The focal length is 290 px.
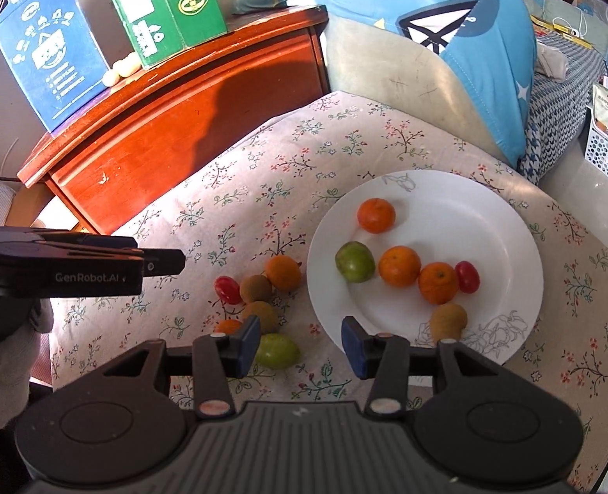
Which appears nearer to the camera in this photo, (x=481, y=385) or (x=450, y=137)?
(x=481, y=385)

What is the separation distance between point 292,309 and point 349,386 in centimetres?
7.9

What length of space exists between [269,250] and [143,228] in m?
0.195

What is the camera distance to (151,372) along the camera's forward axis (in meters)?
0.064

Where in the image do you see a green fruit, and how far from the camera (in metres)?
[278,351], 0.193 metres

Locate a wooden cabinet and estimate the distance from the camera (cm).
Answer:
(179, 121), 34.0 cm

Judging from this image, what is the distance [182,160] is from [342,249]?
0.284 meters

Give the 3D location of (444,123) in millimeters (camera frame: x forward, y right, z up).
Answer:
(310, 175, 155)

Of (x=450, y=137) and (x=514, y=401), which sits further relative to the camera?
(x=450, y=137)

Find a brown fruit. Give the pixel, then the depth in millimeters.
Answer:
(449, 321), 170 millimeters

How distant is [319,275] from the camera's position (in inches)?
9.15

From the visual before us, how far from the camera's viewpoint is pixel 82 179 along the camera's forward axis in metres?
0.297

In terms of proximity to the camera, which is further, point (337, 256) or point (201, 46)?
point (201, 46)

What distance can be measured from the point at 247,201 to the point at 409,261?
0.198 meters

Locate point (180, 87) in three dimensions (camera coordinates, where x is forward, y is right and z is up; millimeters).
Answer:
(310, -159, 208)

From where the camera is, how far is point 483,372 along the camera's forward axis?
0.214ft

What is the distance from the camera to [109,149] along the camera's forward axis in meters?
0.301

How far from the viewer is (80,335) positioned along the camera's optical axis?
0.846 feet

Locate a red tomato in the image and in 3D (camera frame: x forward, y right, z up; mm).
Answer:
[467, 277], at (191, 122, -22)

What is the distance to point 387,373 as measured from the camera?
0.070m

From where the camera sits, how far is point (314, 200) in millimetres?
298

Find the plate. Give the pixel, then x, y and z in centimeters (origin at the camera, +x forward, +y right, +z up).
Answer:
(479,222), at (22.8, 15.9, 2.3)
